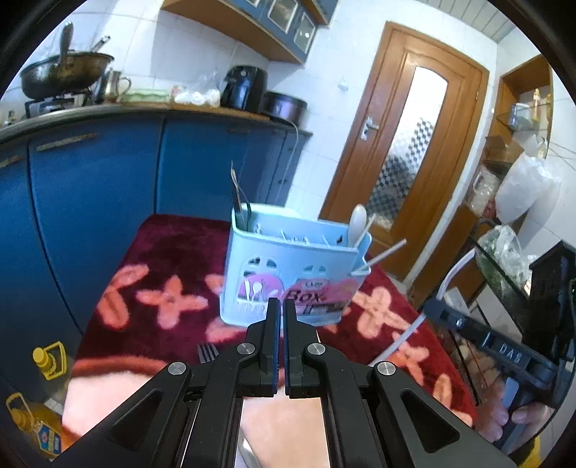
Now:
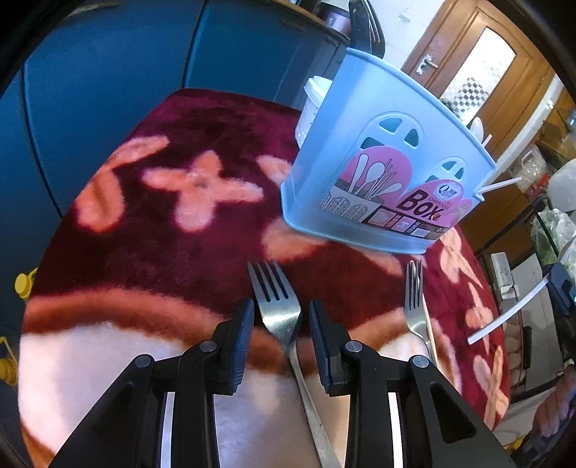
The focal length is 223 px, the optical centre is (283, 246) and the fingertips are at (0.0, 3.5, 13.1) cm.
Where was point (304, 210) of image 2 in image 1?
[230, 312]
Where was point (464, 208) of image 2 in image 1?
[349, 285]
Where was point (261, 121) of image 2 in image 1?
[209, 243]
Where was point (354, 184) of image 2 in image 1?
[248, 295]
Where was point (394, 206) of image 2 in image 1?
[282, 301]
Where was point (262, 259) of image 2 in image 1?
[205, 342]
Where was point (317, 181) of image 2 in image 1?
[230, 295]
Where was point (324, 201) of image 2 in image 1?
[237, 306]
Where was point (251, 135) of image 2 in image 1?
[201, 260]
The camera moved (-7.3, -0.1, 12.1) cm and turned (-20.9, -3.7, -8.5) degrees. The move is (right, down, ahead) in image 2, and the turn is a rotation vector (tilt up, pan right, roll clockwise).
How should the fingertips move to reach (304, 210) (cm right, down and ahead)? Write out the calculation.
In image 1: (230, 312)
Lens distortion: too large to triangulate
Depth ≈ 16.9 cm
Right of the camera = (x - centre x) · depth / focal length = (304 - 283) · 16.9 / 223 = 1.6 cm
Down from the camera = (y - centre y) · depth / focal length = (210 - 246) · 16.9 / 223 = -2.7 cm
Offset = (right, down, depth) - fingertips = (1.6, -2.7, 16.9) - (0.0, 3.5, 13.1) = (1.6, -6.2, 3.8) cm
Between the fingers? no
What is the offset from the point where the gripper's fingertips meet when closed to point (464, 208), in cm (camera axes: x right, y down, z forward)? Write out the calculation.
In image 1: (349, 285)
Lens distortion: too large to triangulate
Depth ≈ 16.5 cm
Right of the camera ≈ 18.0 cm
Down from the camera ≈ -3.8 cm
Offset = (right, down, depth) - fingertips = (18.0, -3.8, 16.5) - (0.0, 3.5, 13.1) = (18.0, -7.3, 3.4) cm
Between the fingers? no
